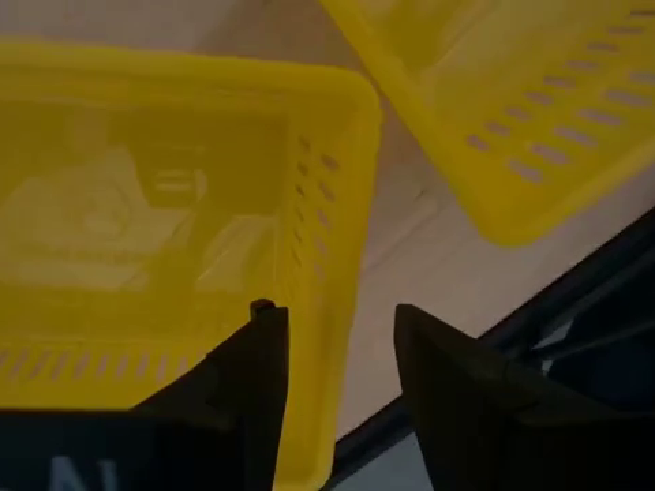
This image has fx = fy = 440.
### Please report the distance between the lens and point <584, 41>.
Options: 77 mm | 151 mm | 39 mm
151 mm

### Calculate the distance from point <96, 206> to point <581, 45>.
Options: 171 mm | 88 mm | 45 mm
171 mm

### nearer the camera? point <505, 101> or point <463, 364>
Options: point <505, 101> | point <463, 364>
point <463, 364>

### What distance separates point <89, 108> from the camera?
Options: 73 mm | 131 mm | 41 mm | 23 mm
131 mm

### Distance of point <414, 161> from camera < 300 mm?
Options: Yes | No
Yes

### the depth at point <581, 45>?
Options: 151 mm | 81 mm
151 mm

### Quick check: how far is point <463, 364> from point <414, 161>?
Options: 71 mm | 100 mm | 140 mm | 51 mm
100 mm

